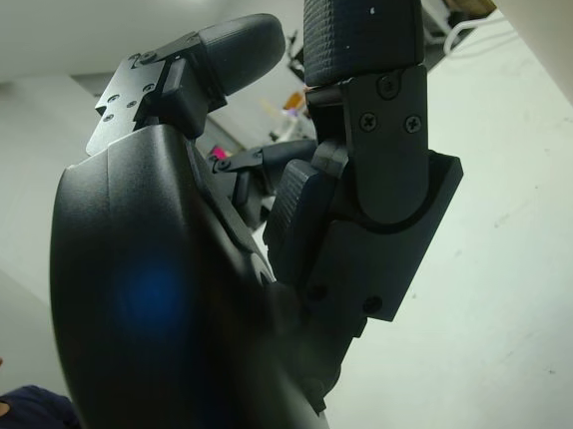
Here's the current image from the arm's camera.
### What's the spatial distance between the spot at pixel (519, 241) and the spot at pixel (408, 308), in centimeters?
8.2 cm

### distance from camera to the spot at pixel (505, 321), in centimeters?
16.0 cm

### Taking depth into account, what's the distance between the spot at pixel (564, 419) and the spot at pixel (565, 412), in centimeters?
0.3 cm

